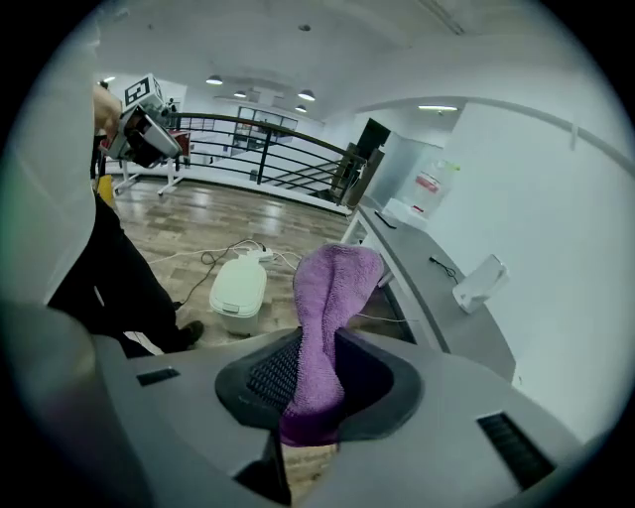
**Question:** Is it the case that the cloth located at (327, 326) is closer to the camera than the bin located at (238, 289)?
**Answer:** Yep

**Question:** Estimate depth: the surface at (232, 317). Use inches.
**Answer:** 22.4

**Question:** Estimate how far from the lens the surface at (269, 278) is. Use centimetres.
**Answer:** 114.5

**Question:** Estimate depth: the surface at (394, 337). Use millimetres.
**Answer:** 1139

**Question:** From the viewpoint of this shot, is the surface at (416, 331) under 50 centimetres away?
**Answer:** Nope

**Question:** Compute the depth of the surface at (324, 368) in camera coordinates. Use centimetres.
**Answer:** 9.7

